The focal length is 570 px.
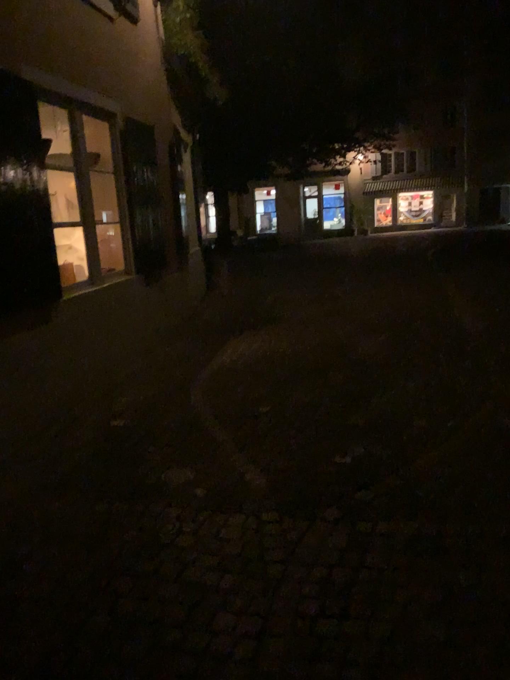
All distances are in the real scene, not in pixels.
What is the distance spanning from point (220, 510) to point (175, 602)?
65cm

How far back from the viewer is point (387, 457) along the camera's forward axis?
320 centimetres

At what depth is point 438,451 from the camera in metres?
3.19

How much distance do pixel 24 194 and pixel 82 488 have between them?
6.15 ft

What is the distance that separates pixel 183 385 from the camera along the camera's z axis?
15.2ft

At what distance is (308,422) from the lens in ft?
12.4

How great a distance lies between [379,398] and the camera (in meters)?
4.09

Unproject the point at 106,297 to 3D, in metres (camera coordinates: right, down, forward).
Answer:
(-1.26, -0.30, 4.84)

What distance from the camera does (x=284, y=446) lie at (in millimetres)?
3455

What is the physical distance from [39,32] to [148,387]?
2.67 meters

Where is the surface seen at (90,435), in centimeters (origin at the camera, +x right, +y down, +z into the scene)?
(-107, 67, 371)

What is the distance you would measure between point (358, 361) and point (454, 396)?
3.52 ft

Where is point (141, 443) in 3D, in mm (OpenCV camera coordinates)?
(-711, 698, 3566)

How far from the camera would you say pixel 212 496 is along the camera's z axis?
2.91 m

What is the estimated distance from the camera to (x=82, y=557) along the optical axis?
245cm

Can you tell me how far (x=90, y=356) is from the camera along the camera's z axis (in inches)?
179
